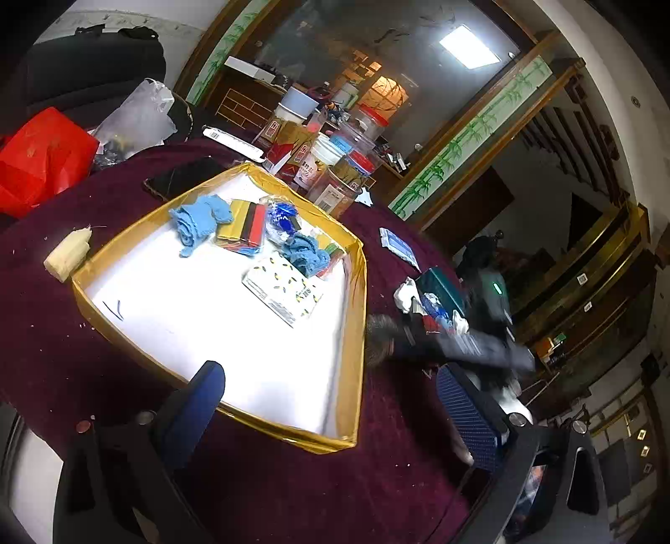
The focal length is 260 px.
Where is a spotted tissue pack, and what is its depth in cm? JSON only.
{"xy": [282, 291], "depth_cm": 24.8}
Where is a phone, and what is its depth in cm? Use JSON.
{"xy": [180, 178], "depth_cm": 27.6}
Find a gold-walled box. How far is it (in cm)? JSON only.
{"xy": [355, 318], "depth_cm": 29.5}
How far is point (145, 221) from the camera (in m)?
0.18
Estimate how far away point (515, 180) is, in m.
3.61
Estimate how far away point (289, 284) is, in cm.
25.9
